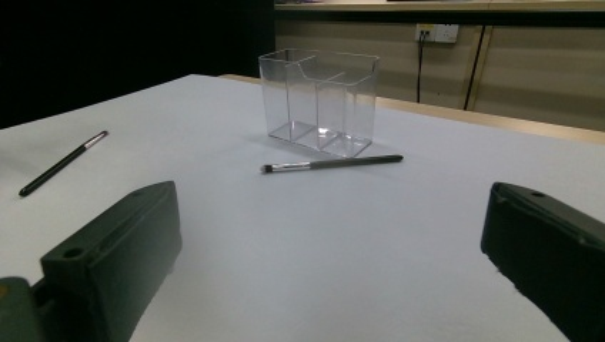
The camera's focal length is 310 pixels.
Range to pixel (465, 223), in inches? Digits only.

9.8

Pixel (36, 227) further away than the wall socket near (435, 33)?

Nope

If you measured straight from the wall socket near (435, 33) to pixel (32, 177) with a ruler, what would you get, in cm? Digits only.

144.7

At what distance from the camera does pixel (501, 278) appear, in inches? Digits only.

8.0

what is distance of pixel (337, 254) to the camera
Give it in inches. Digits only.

9.0

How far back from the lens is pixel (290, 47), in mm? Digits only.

1733

